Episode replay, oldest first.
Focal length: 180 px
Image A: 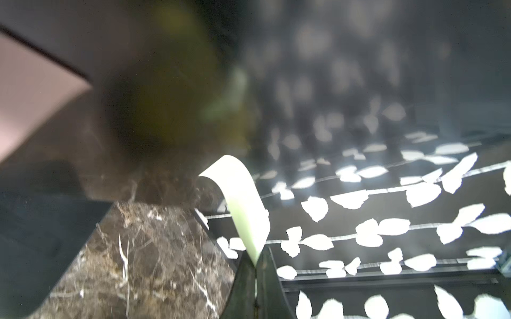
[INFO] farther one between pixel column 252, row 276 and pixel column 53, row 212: pixel column 53, row 212
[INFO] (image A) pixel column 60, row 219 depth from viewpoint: 9.9 inches
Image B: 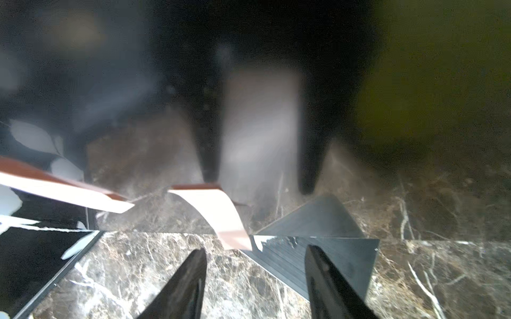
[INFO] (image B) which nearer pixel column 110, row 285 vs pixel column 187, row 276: pixel column 187, row 276
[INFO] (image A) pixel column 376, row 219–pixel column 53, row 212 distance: 29.1 inches
